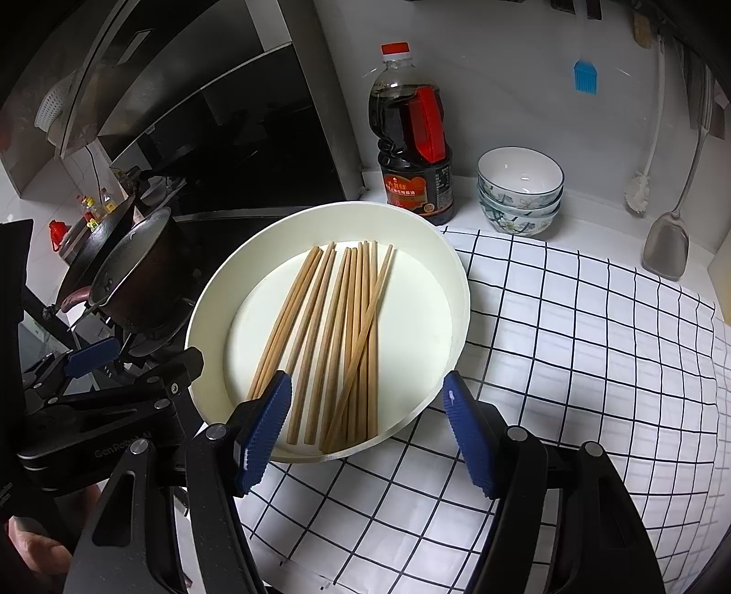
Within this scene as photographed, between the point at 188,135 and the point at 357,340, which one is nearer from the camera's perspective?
the point at 357,340

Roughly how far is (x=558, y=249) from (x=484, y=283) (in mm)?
117

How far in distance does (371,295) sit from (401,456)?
0.170 meters

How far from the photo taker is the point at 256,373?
27.9cm

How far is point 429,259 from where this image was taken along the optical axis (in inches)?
11.68

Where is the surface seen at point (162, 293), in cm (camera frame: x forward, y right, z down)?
(30.5, -27.4, -2.5)

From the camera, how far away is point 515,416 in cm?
22.4

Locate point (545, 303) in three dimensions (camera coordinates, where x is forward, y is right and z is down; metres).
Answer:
(0.279, 0.205, -0.010)

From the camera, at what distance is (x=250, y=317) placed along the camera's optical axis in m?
0.330

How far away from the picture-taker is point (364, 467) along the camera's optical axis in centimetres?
22.8

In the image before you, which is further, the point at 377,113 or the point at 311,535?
the point at 377,113

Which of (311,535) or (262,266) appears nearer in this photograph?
(311,535)

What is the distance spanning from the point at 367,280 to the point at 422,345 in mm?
101

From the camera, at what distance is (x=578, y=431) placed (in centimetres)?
19.5

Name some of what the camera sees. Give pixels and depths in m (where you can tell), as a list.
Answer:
- spatula (667, 246)
- checked cloth (570, 343): 0.246 m
- round white tray (205, 320): 0.292 m

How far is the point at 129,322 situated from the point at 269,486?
11.31 inches

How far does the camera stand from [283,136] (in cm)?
35.9

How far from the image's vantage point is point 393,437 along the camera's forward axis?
0.788ft
